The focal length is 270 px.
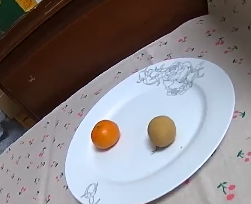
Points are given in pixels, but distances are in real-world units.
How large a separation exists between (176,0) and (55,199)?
0.335m

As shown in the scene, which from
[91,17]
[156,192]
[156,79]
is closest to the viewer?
[156,192]

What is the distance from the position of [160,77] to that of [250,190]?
19.6 centimetres

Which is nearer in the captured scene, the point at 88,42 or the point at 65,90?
the point at 88,42

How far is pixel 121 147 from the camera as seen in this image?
11.54 inches

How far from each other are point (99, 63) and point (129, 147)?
0.232 meters

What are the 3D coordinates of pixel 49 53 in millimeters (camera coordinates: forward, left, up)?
(465, 132, 88)

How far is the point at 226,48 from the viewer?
1.067 ft

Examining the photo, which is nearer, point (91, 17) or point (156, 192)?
point (156, 192)

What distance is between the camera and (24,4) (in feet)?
1.345

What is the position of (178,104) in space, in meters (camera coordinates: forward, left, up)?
(0.288, -0.056, -0.002)

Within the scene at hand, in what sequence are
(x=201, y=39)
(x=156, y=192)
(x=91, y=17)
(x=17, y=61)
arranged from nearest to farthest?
(x=156, y=192) < (x=201, y=39) < (x=91, y=17) < (x=17, y=61)

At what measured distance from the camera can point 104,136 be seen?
0.295m

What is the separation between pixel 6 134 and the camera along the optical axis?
28.42 inches

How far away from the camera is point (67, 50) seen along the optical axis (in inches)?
18.21

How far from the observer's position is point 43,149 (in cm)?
41.7

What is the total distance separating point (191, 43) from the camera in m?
0.380

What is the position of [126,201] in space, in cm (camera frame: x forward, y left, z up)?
(22.3, 0.0, -8.4)

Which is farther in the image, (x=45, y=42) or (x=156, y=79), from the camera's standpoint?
(x=45, y=42)

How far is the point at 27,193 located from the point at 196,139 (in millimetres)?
256

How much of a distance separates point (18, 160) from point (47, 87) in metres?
0.144

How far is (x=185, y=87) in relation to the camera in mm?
304

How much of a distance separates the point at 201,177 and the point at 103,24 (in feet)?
1.020
